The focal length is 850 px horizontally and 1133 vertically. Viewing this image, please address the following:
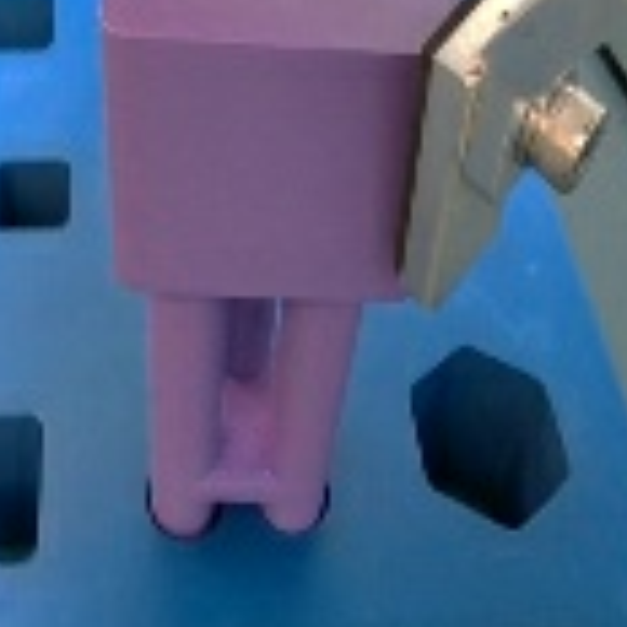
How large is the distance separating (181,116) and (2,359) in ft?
0.396

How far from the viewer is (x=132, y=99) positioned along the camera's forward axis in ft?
0.374

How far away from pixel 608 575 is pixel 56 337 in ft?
0.480

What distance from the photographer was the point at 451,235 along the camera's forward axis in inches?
4.84

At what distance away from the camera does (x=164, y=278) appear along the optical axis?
0.447 feet

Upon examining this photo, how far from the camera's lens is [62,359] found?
0.714 ft

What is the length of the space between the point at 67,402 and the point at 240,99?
117 mm

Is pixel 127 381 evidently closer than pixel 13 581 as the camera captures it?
No

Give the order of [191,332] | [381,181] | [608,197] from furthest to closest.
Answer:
[608,197]
[191,332]
[381,181]

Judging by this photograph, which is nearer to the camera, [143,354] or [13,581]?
[13,581]

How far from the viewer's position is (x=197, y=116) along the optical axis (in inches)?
4.56

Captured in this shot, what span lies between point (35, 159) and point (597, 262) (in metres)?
0.215

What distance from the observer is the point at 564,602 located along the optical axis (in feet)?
0.669

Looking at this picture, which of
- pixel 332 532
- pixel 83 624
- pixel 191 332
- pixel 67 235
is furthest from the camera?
pixel 67 235

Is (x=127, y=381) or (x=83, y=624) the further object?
(x=127, y=381)

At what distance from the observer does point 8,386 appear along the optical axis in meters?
0.211

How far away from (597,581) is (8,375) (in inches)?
5.95

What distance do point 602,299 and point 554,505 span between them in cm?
12.8

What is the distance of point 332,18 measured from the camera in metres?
0.114

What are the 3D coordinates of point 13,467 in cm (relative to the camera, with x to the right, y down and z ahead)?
(-7.9, 3.0, 21.7)

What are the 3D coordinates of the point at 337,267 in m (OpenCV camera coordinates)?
(0.004, -0.006, 0.137)

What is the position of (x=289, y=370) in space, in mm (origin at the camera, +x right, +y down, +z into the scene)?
(-5, 8, 169)

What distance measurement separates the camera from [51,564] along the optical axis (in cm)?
18.9
